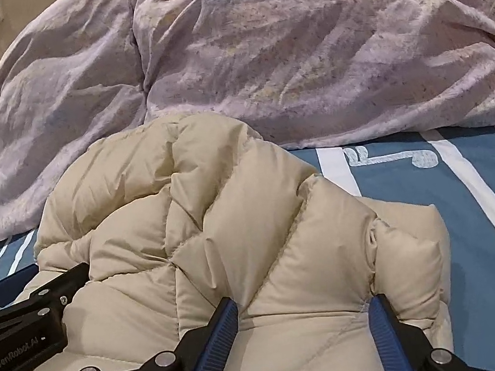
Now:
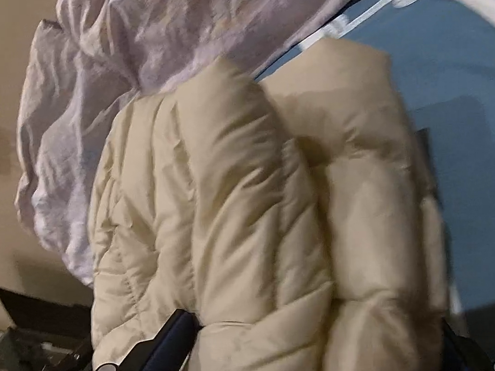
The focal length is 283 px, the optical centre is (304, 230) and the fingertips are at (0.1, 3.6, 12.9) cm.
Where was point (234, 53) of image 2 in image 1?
[257, 123]
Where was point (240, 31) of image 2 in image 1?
[278, 108]
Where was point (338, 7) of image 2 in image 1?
[364, 138]
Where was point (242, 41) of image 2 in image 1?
[272, 118]
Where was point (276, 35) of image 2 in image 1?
[299, 130]
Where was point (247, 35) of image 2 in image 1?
[280, 116]
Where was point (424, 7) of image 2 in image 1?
[435, 175]
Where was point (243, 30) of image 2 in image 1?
[281, 110]
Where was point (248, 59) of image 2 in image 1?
[263, 135]
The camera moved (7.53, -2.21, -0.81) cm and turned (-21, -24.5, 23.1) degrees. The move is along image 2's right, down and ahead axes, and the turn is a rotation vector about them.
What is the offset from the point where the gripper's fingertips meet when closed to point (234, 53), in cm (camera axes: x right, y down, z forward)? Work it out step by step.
Match in image 1: (257, 123)
Lens distortion: too large to triangulate
Estimated depth ≈ 25.1 cm
Right of the camera ≈ -7.5 cm
Down from the camera ≈ -18.8 cm
From the fingertips = (right, down, depth) - fingertips = (-7.5, -18.8, 25.1) - (0.1, 3.6, 12.9) = (-7.6, -22.4, 12.2) cm
If I closed now, would that point be between the fingertips? no
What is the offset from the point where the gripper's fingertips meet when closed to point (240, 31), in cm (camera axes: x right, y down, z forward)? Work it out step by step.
Match in image 1: (278, 108)
Lens distortion: too large to triangulate
Estimated depth ≈ 22.9 cm
Right of the camera ≈ -6.6 cm
Down from the camera ≈ -20.3 cm
From the fingertips = (right, down, depth) - fingertips = (-6.6, -20.3, 22.9) - (0.1, 3.6, 12.9) = (-6.7, -23.9, 10.0) cm
If I closed now, would that point be between the fingertips? no
